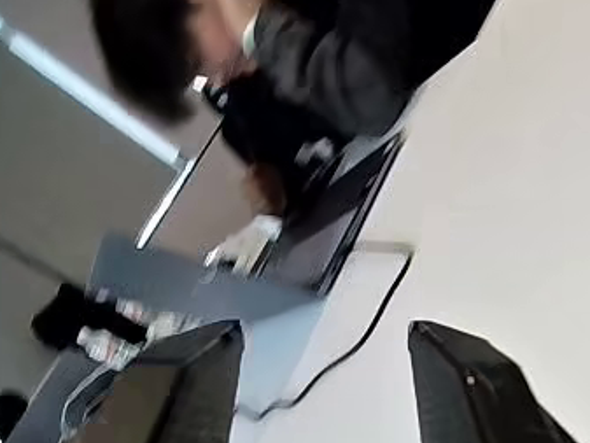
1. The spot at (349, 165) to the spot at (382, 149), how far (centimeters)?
~11.2 centimeters
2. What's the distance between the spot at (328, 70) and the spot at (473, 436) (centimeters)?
~82.6 centimeters
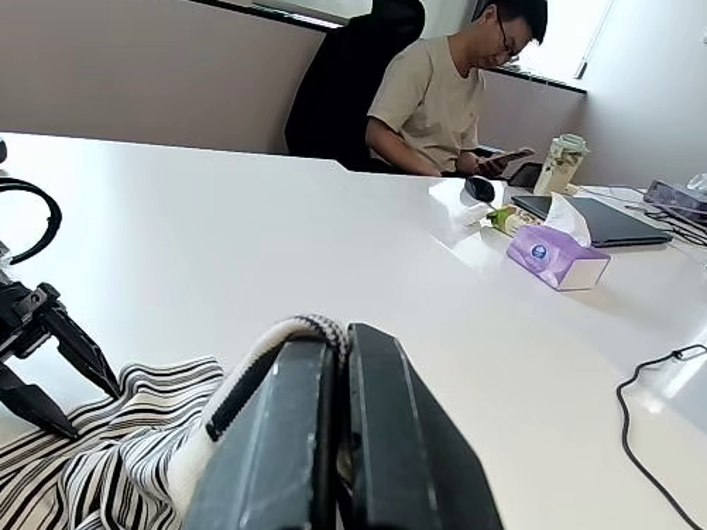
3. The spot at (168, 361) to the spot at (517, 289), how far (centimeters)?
~51.3 centimeters
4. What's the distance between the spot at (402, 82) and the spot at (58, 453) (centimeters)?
~134.0 centimeters
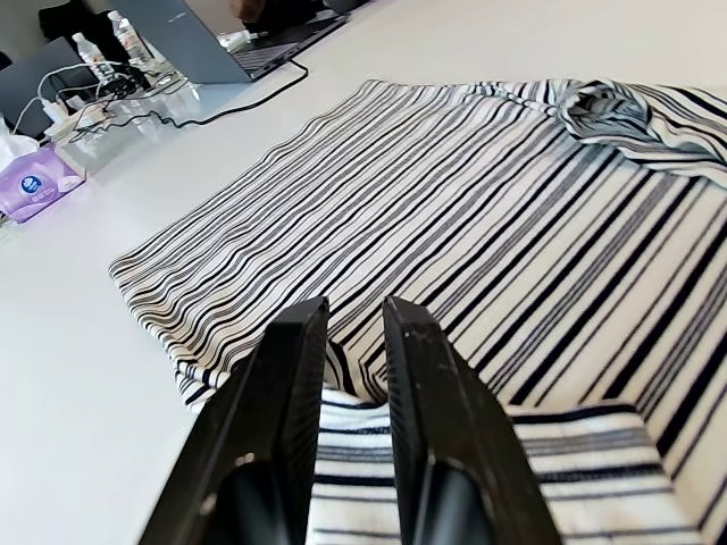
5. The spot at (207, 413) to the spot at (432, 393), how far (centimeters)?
~4.0 centimeters
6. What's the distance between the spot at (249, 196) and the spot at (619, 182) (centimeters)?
~27.7 centimeters
